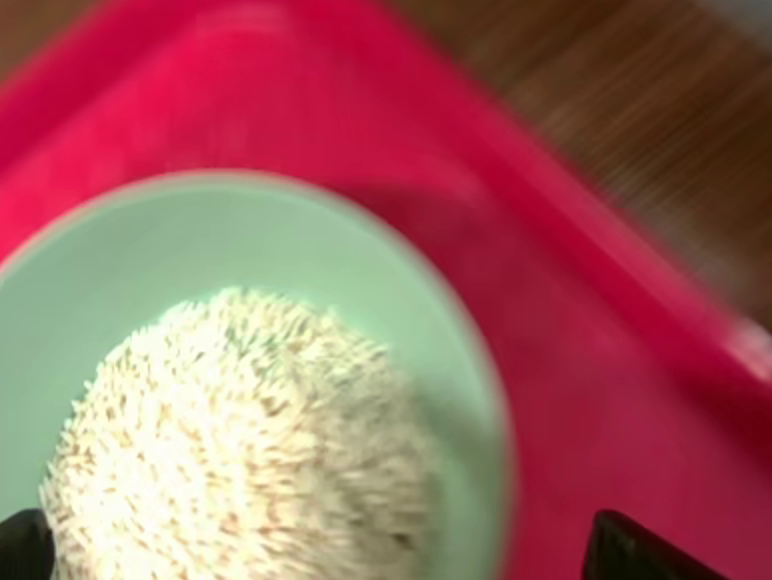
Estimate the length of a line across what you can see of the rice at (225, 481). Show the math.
Physical size ≈ 9.4 cm
Endpoints: (45, 481), (433, 481)
Size in the image = 433 − 45 = 388 px
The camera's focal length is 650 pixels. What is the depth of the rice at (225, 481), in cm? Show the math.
Depth = focal length × physical size / size in the image = 650 × 9.4 / 388 = 15.7 cm
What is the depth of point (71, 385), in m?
0.163
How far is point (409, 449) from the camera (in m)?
0.153
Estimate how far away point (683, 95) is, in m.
0.173
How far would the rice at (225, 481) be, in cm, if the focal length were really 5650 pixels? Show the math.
Depth = focal length × physical size / size in the image = 5650 × 9.4 / 388 = 136.9 cm
